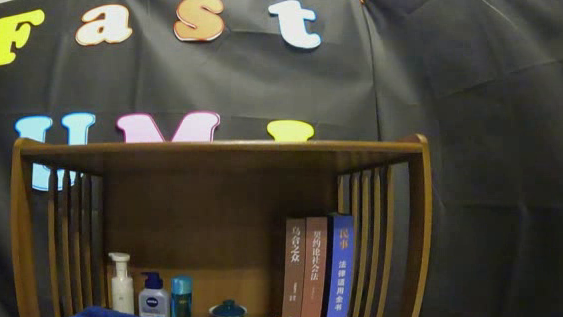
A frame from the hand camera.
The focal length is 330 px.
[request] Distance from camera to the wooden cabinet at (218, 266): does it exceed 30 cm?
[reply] yes
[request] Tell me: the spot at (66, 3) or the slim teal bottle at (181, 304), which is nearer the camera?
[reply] The slim teal bottle at (181, 304) is the nearer one.
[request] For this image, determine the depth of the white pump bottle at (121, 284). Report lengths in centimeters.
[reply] It's 52.0 cm away.
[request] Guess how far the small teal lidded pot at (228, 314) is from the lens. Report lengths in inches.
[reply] Close to 21.9 in.
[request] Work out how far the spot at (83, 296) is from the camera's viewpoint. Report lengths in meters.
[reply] Looks like 0.496 m.
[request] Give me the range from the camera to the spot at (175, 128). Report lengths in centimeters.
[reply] About 107.0 cm from the camera.
